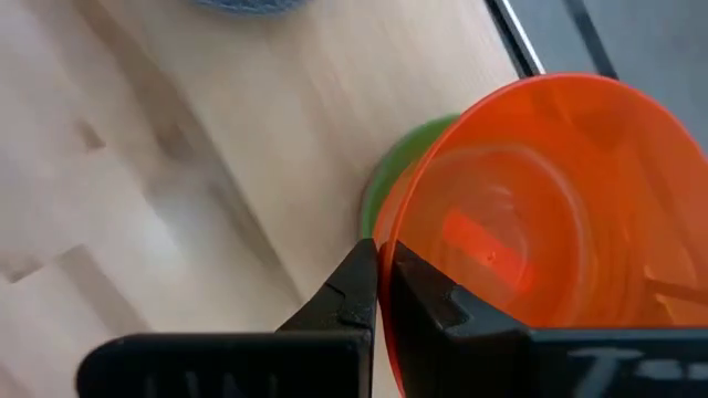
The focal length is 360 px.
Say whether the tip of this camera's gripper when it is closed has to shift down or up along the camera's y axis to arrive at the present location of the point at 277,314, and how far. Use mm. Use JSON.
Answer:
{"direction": "down", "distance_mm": 63}

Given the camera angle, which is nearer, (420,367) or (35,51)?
(420,367)

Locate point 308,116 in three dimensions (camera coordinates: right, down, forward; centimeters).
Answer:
(-2.6, -5.0, 21.3)

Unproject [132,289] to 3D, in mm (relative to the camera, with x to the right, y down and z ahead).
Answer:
(-144, 58, 233)

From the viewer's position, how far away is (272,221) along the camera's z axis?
0.691 ft

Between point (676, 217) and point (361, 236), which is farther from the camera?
point (361, 236)

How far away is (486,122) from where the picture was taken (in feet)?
0.453

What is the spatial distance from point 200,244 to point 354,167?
118mm

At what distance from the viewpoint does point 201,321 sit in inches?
9.65

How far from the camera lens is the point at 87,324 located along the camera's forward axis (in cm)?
22.7

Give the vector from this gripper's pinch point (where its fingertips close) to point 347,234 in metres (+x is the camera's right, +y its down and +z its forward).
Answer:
(-0.013, 0.002, 0.112)

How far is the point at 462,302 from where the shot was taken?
68 mm

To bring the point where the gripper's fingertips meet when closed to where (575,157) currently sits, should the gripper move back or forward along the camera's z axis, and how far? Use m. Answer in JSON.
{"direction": "forward", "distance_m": 0.040}

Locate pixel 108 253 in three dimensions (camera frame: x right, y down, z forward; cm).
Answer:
(-15.7, 3.4, 22.9)

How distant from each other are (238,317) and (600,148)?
9.21 inches

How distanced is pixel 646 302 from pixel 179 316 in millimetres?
260

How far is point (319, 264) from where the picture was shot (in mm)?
218

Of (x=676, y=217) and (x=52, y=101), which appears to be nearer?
(x=676, y=217)

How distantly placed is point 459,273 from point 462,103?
0.126 m

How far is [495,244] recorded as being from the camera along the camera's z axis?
16.3cm

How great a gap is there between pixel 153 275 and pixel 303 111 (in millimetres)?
148

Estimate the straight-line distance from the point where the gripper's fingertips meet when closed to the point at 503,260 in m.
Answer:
0.081

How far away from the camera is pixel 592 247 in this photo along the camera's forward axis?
0.526 feet

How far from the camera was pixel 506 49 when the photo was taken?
0.243 m

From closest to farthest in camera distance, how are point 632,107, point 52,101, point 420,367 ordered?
point 420,367 < point 632,107 < point 52,101

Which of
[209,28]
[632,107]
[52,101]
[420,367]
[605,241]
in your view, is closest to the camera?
[420,367]

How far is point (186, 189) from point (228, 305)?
85 millimetres
